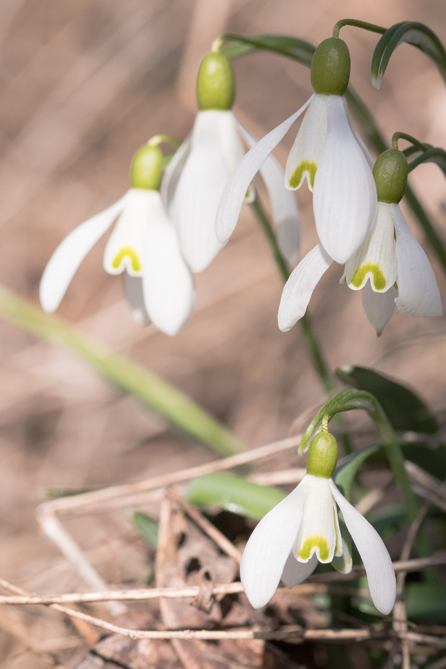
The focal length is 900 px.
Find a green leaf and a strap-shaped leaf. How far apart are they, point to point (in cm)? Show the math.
Green leaf: pixel (234, 494), depth: about 15.2 cm
Strap-shaped leaf: pixel (269, 44), depth: about 15.0 cm
Difference in the image plane: about 7.6 cm
Depth difference = 15.2 - 15.0 = 0.2 cm
Straight-line distance = sqrt(difference in the image plane^2 + depth difference^2) = sqrt(7.6^2 + 0.2^2) = 7.6 cm
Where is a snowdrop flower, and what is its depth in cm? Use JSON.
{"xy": [318, 161], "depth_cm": 12.2}
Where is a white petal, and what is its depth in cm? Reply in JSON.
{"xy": [342, 189], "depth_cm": 11.7}
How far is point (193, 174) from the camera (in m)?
0.146
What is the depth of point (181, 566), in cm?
15.8
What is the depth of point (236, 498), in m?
0.151
